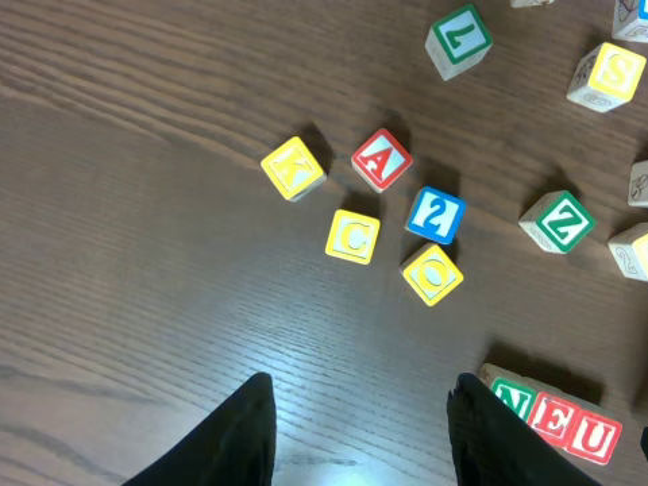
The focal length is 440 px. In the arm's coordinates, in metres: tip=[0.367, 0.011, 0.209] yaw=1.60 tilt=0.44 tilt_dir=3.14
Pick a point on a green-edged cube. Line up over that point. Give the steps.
Green-edged cube: pixel (558, 222)
Going straight down, the gripper lands at: (352, 287)
Gap right in the picture ≈ 0.130 m
Gap up in the picture ≈ 0.046 m
Picture right, in the arm's axes = (cos(yaw), sin(yaw)) = (cos(1.60), sin(1.60)) = (-0.029, 1.000)
Picture up, in the arm's axes = (-sin(yaw), cos(yaw)) = (-1.000, -0.029)
Move = gap right · picture right + gap up · picture up = 0.130 · (-0.029, 1.000) + 0.046 · (-1.000, -0.029) = (-0.050, 0.129) m
Goal = tip + move = (0.367, 0.011) + (-0.050, 0.129) = (0.317, 0.140) m
Length of the move = √((-0.050)² + 0.129²) = 0.138 m
Lined up before moving (within 0.02 m)? 0.138 ≥ 0.02, so no
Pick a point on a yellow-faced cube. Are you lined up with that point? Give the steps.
Yellow-faced cube: pixel (431, 274)
Going straight down, the gripper lands at: (352, 287)
Gap right in the picture ≈ 0.050 m
Gap up in the picture ≈ 0.012 m
Picture right, in the arm's axes = (cos(yaw), sin(yaw)) = (cos(1.60), sin(1.60)) = (-0.029, 1.000)
Picture up, in the arm's axes = (-sin(yaw), cos(yaw)) = (-1.000, -0.029)
Move = gap right · picture right + gap up · picture up = 0.050 · (-0.029, 1.000) + 0.012 · (-1.000, -0.029) = (-0.013, 0.050) m
Goal = tip + move = (0.367, 0.011) + (-0.013, 0.050) = (0.354, 0.061) m
Length of the move = √((-0.013)² + 0.050²) = 0.052 m
Lined up (within 0.02 m)? 0.052 ≥ 0.02, so no
